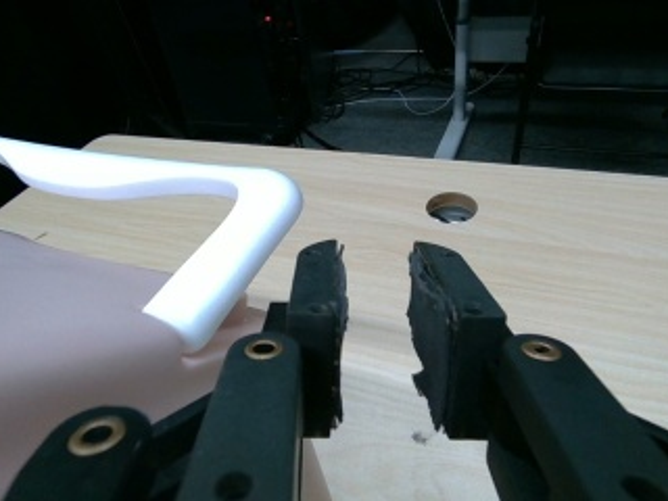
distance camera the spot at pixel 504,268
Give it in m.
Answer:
0.385 m
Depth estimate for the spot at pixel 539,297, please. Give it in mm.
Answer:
357 mm
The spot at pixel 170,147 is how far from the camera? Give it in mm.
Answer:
631 mm
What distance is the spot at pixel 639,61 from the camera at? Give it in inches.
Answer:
40.7 in
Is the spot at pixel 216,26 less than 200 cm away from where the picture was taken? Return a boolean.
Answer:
true
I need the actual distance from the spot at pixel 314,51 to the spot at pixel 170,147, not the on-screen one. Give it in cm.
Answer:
128.5 cm
